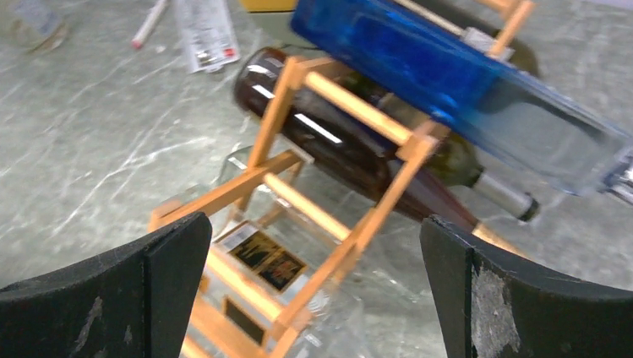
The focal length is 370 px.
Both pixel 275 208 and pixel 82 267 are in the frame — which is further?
pixel 275 208

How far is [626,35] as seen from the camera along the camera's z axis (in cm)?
53.7

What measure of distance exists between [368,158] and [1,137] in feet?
1.865

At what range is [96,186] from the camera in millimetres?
525

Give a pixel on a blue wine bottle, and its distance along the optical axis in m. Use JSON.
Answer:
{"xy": [437, 83], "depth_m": 0.280}

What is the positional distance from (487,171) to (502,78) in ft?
0.542

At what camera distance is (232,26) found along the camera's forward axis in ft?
1.934

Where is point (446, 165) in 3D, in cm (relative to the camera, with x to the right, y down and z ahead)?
(14.5, -1.5, 40.2)

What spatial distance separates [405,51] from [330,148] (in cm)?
10.5

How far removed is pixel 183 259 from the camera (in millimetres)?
125

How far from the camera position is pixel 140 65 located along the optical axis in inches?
22.87

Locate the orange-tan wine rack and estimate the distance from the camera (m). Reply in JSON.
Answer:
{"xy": [273, 127], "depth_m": 0.318}

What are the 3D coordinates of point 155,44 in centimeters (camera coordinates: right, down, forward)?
(-25.7, -21.6, 59.1)

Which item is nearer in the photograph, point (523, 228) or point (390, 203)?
point (390, 203)

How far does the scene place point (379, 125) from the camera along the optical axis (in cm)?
27.1

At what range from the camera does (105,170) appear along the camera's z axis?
0.531 metres

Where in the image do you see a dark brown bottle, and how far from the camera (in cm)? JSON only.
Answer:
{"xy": [344, 150], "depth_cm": 33.5}

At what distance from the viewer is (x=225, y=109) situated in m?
0.547

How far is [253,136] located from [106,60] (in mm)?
281

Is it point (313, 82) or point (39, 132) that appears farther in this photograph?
point (39, 132)

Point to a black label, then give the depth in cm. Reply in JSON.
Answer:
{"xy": [261, 259], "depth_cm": 30.7}
